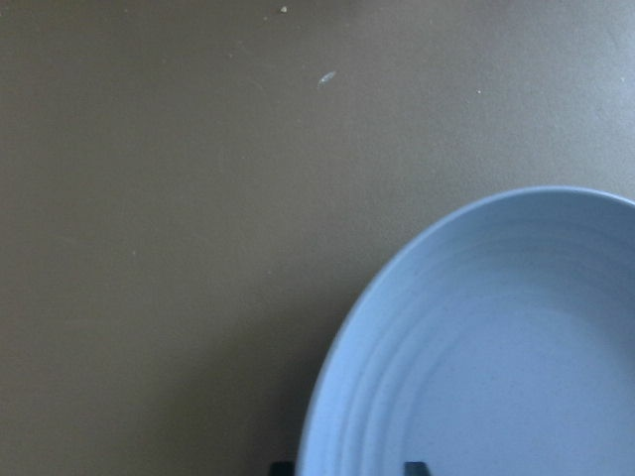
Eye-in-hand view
> Is it the surface at column 594, row 146 or the plate near column 496, row 347 that's farther from the camera? Reply in plain English.
My answer is the surface at column 594, row 146.
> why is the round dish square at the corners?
it isn't square, its visible rim is curved.
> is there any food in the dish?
no, it looks empty
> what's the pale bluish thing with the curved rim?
a plate or shallow bowl
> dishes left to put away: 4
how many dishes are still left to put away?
there are 4 dishes left to put away.
